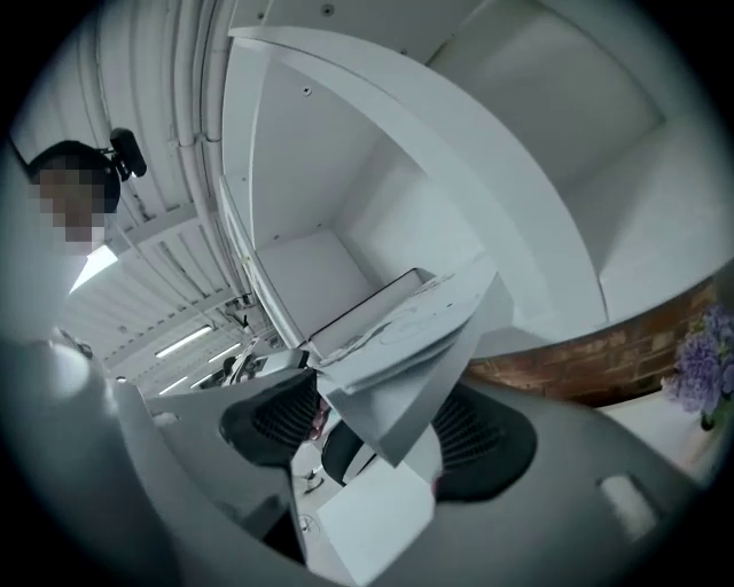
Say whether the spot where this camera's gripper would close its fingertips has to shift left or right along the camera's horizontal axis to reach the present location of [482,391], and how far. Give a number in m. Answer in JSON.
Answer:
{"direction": "right", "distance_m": 0.048}

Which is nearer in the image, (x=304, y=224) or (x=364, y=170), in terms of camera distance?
(x=364, y=170)

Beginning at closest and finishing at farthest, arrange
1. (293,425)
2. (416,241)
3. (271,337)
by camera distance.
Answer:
(293,425) < (416,241) < (271,337)

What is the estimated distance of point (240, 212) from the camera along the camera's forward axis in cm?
39.8

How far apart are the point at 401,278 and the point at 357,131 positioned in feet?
0.929

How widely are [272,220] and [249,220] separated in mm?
148

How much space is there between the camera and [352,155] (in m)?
0.291

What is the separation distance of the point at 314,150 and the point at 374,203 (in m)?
0.159

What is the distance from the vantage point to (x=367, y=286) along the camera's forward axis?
1.629 ft

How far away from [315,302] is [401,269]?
22.0 cm

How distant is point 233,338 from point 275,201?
4.249 metres

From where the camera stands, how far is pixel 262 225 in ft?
1.052

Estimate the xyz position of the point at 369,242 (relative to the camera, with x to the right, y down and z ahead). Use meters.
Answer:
(-0.004, -0.112, 0.414)

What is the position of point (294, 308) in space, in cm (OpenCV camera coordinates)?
(-18.0, 4.8, 38.2)

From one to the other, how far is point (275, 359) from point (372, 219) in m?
0.331

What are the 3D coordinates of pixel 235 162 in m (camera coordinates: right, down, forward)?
(-0.415, -0.386, 0.378)

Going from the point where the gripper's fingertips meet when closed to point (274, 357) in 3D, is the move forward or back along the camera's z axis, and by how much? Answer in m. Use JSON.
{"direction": "forward", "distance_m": 0.065}

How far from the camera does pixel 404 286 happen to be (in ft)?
1.074

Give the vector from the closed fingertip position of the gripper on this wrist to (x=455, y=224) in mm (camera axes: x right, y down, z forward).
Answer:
(142, -156, 147)

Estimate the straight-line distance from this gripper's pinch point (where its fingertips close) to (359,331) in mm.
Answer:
144

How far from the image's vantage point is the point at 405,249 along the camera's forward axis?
348mm

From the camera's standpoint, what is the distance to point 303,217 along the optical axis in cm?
38.5

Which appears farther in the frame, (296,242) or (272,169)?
(296,242)

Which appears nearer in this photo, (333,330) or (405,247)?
(333,330)

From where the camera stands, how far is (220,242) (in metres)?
1.264

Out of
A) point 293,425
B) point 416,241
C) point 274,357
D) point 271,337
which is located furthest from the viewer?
point 271,337

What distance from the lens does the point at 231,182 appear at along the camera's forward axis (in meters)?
0.410
